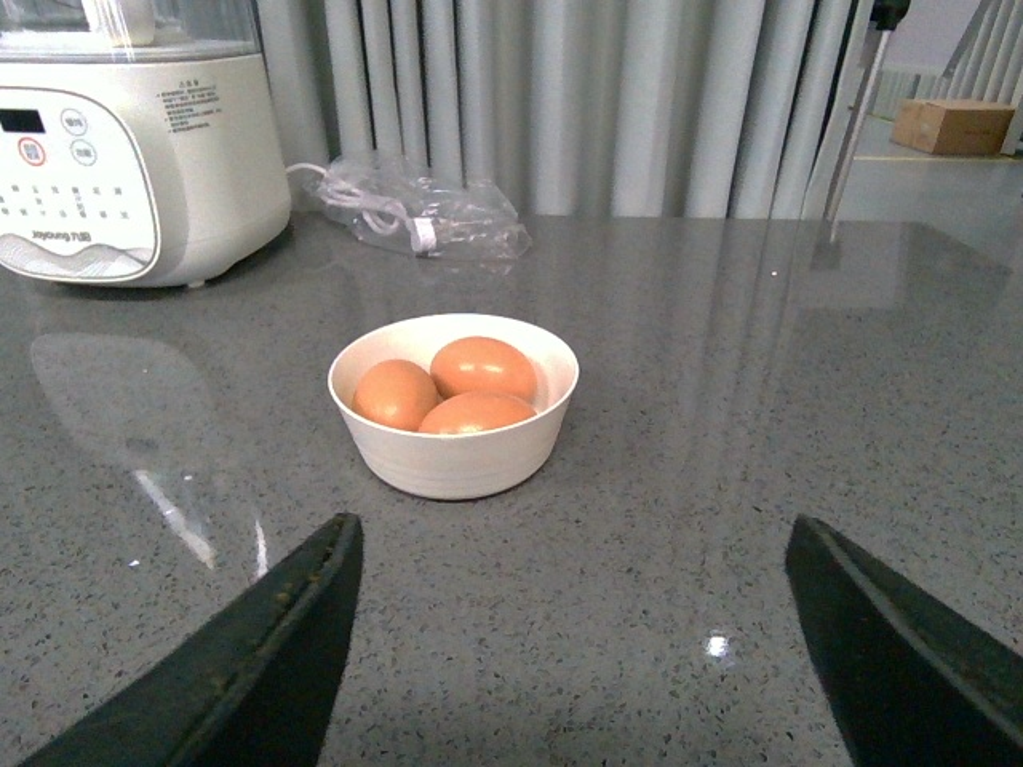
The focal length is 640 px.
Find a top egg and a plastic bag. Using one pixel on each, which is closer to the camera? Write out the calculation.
Top egg: at (477, 363), depth ~ 32.4 cm
Plastic bag: at (403, 211), depth ~ 59.9 cm
Depths: 32.4 < 59.9
Closer to the camera: top egg
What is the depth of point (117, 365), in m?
0.40
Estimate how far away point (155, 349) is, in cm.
42.2
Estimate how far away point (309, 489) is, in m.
0.30
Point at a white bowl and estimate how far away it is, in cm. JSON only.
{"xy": [449, 467], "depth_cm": 26.9}
